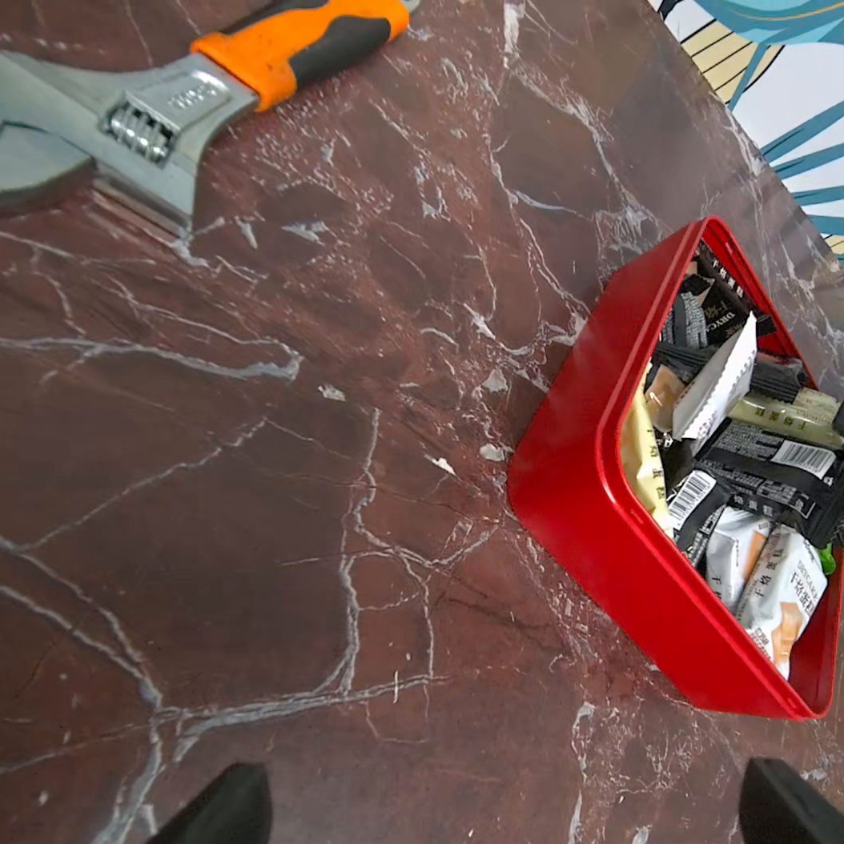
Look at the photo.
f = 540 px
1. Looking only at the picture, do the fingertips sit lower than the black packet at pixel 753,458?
Yes
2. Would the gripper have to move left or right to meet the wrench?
Left
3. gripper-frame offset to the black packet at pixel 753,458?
Right by 0.131 m, down by 0.030 m and forward by 0.192 m
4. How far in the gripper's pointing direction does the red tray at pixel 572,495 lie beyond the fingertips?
0.119 m
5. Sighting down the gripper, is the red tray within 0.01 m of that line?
No
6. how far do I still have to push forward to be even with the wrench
0.100 m
